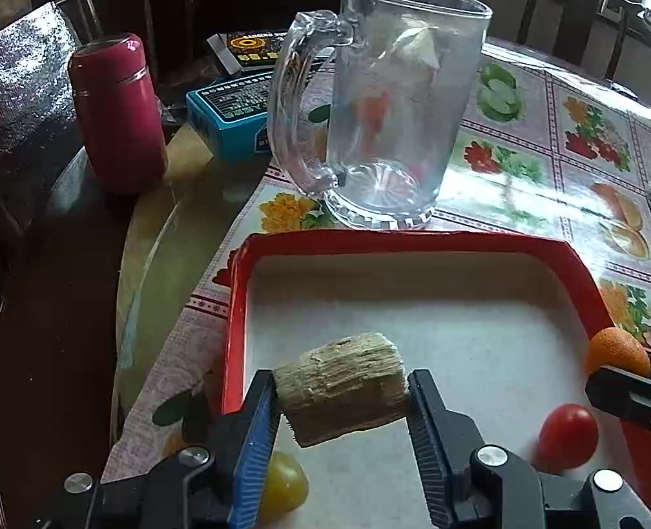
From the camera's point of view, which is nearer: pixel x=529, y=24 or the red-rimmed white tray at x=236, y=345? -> the red-rimmed white tray at x=236, y=345
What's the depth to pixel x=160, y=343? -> 202 millimetres
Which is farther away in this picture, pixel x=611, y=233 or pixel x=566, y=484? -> pixel x=611, y=233
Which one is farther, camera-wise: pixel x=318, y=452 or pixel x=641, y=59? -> pixel x=641, y=59
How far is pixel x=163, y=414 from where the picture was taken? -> 173 millimetres
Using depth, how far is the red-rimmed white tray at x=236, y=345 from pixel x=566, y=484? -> 144 millimetres
